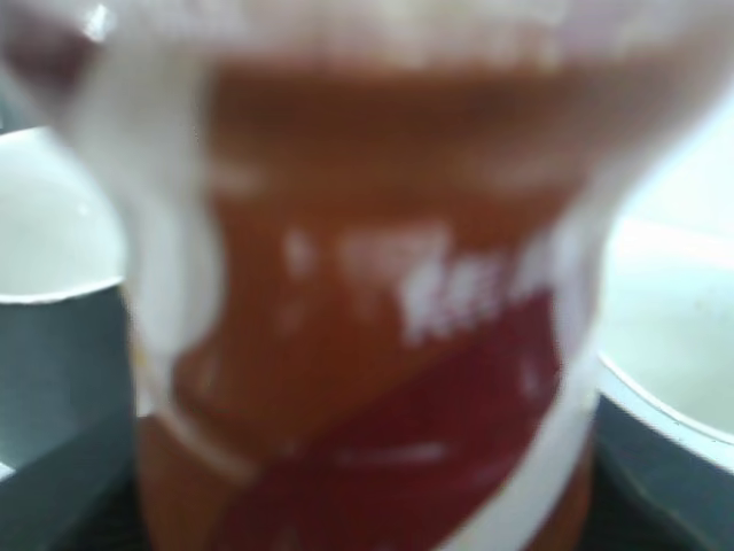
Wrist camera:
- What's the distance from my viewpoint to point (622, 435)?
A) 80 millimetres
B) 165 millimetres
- A) 80 millimetres
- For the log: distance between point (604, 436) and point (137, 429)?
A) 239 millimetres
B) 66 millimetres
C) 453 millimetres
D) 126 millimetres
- B) 66 millimetres
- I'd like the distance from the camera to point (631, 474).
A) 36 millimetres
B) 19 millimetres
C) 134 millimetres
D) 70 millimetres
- D) 70 millimetres
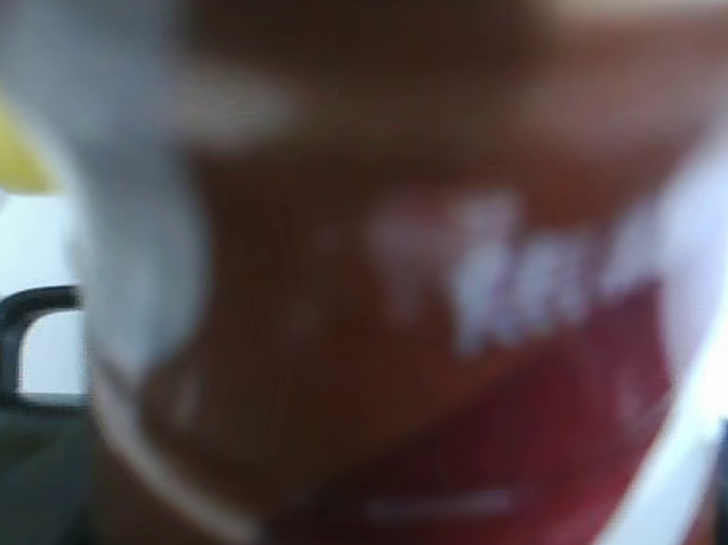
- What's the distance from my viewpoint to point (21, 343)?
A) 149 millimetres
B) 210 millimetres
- B) 210 millimetres
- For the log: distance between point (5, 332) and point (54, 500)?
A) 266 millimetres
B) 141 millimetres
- B) 141 millimetres
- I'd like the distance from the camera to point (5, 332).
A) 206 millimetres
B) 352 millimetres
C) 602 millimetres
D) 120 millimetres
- A) 206 millimetres
